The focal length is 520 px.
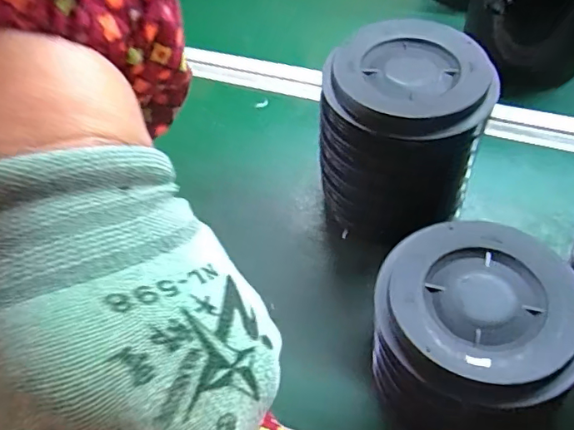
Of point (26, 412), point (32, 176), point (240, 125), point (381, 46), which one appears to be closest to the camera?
point (26, 412)

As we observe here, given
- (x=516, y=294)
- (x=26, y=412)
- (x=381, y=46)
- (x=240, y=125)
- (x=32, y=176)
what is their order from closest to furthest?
(x=26, y=412) < (x=32, y=176) < (x=516, y=294) < (x=381, y=46) < (x=240, y=125)

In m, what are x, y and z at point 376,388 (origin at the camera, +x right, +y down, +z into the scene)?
(0.066, 0.128, 0.379)

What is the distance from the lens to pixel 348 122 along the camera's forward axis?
35.3 centimetres

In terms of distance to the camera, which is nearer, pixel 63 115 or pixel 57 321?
pixel 57 321

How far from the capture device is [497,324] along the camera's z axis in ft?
0.959

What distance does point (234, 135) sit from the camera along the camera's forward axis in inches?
21.93

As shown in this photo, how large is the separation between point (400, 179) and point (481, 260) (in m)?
0.085

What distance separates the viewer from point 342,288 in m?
0.428

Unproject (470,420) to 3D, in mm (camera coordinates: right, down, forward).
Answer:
(127, 142, 354)

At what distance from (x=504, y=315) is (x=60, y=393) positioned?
0.828 ft

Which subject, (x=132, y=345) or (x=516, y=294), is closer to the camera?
(x=132, y=345)

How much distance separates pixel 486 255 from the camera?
32.1 cm

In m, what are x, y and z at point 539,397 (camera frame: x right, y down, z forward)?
(0.132, 0.095, 0.267)

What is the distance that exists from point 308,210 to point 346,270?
0.237 ft

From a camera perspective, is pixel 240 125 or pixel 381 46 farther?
pixel 240 125

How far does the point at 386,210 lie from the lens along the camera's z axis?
0.405 meters

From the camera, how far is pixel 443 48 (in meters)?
0.381

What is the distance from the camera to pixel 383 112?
0.341 metres

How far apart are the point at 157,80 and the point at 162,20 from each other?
0.076 feet

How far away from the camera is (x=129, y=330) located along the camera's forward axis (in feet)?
0.406
